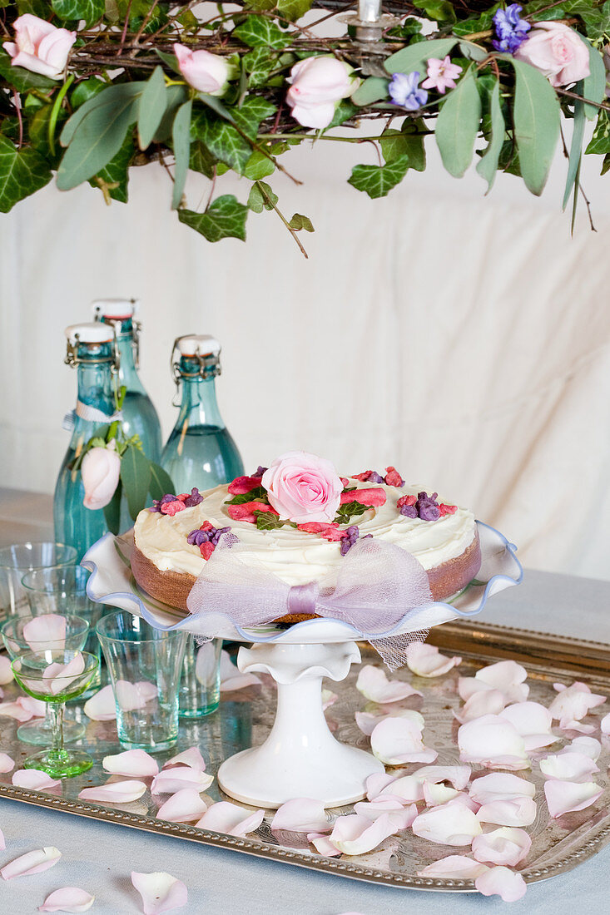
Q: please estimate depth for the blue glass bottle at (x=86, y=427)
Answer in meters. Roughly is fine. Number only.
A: 1.33
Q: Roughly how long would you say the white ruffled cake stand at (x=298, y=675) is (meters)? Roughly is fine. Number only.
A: 0.30
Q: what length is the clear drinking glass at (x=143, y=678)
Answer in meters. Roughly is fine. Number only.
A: 0.10
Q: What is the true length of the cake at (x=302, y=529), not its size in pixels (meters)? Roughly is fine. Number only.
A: 0.23
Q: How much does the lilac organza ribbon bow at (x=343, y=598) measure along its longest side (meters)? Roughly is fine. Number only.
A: 0.15
